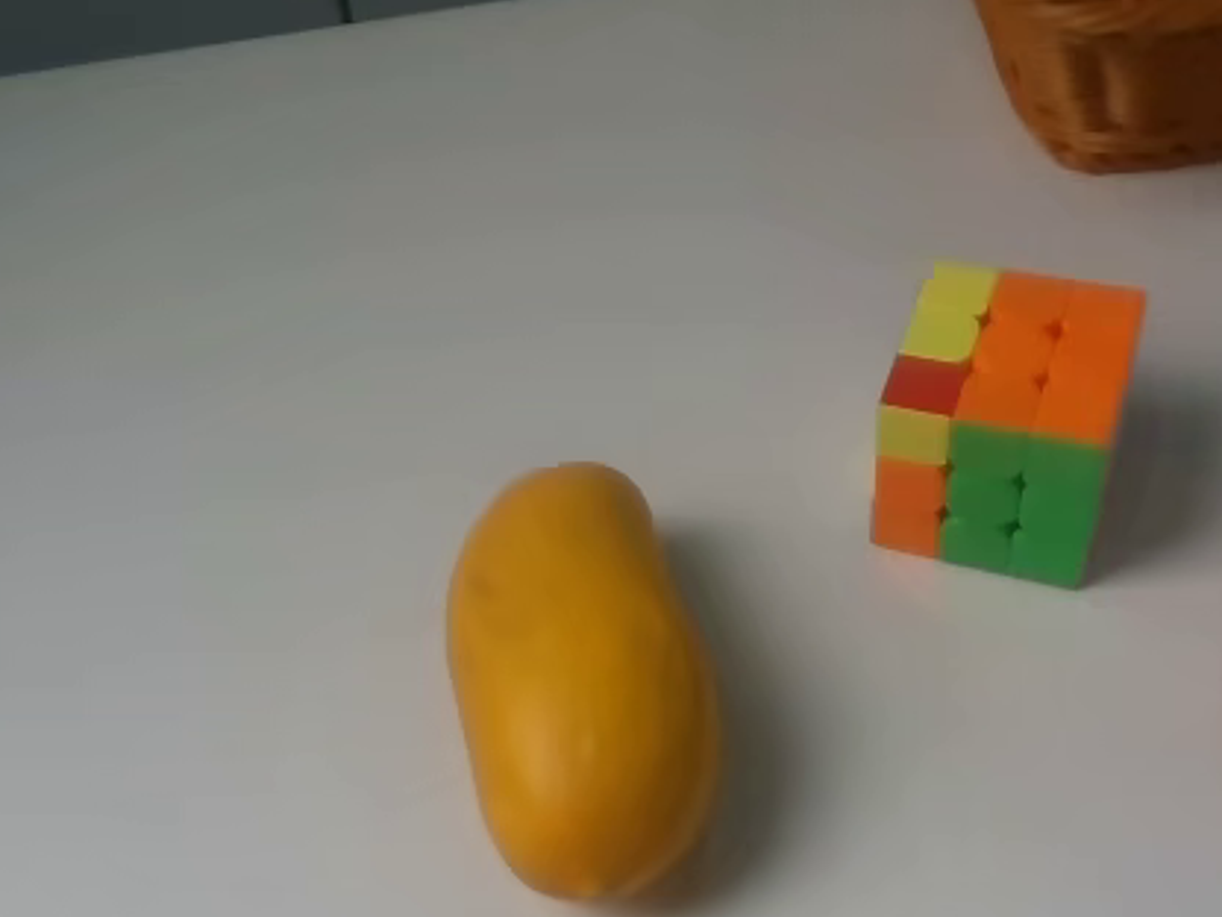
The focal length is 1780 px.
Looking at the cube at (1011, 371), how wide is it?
5.6 centimetres.

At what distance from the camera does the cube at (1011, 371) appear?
44.4 centimetres.

